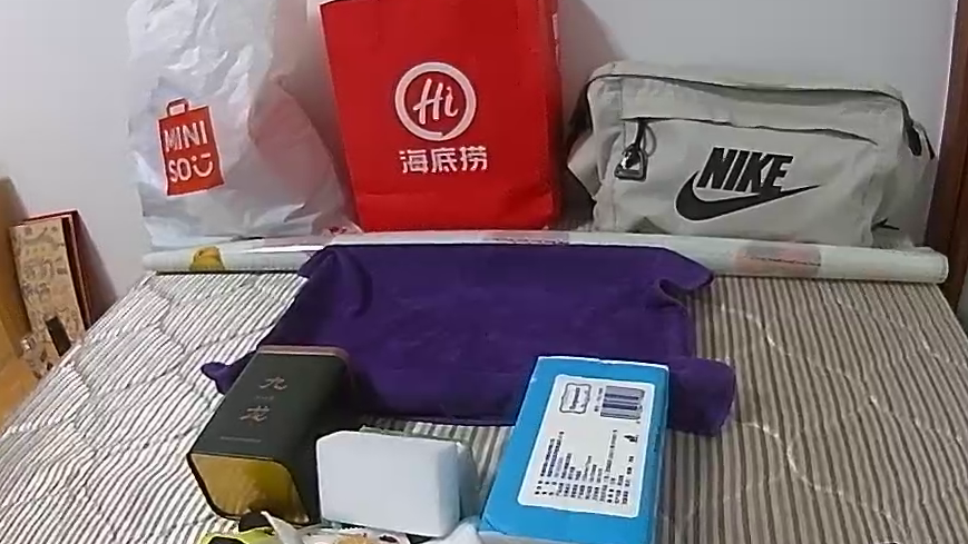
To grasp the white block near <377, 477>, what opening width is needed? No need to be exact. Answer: About 6 cm.
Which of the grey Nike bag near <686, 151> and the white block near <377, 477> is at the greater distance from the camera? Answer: That would be the grey Nike bag.
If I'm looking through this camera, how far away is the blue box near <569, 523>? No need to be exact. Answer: It's about 34 cm away.
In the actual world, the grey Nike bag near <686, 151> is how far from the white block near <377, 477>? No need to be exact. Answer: ~45 cm
